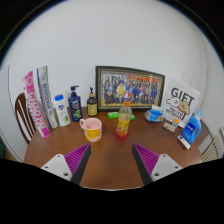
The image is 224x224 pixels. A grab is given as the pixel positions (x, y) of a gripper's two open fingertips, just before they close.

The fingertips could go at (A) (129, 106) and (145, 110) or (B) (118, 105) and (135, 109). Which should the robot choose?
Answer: B

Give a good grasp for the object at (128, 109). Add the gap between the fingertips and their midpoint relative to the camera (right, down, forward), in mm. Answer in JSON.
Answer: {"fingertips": [[121, 106], [132, 108]], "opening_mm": 52, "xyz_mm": [65, -20, 400]}

